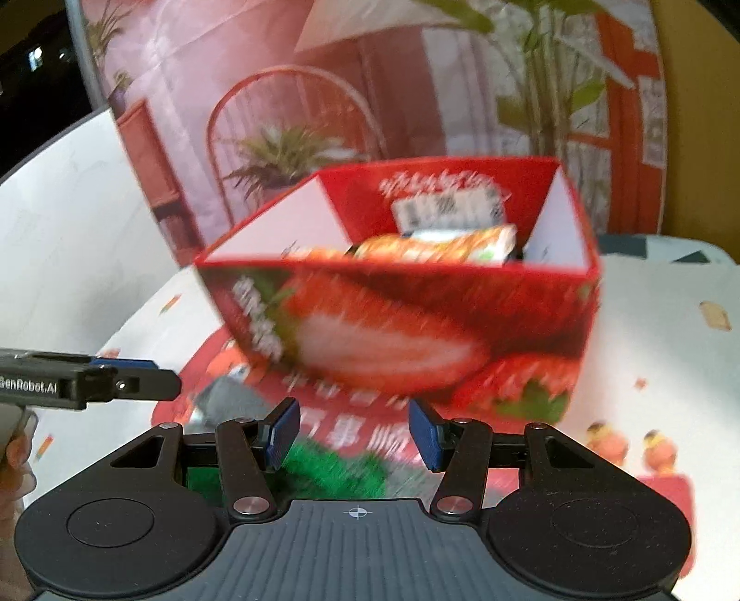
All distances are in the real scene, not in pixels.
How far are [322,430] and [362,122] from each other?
50.9 centimetres

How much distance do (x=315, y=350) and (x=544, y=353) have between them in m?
0.17

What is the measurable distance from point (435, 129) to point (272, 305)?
0.43 meters

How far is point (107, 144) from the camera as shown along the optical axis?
0.82m

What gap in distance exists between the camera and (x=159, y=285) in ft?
3.75

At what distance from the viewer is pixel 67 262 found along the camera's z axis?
0.89 meters

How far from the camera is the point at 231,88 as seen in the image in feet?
1.79

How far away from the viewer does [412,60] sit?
423 mm

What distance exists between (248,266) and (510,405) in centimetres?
21.4

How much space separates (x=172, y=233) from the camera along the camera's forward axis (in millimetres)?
895

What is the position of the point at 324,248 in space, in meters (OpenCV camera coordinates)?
(-0.039, -0.093, 0.423)

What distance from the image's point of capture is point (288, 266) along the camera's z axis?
0.740ft

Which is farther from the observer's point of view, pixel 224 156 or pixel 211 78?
pixel 224 156

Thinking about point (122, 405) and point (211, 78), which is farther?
point (211, 78)

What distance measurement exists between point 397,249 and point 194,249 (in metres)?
0.78

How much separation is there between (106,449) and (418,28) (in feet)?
2.33

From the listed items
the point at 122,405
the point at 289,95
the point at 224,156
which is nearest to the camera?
the point at 122,405

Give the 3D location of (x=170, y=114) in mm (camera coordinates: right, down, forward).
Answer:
(-437, -495, 623)

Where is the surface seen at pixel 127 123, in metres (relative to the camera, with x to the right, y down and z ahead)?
(-0.619, -0.543, 0.670)

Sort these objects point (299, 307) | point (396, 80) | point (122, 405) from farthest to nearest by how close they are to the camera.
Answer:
point (396, 80)
point (122, 405)
point (299, 307)

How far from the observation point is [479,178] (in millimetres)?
333

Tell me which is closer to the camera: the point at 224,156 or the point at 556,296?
the point at 556,296

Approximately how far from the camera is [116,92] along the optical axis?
23.85 inches
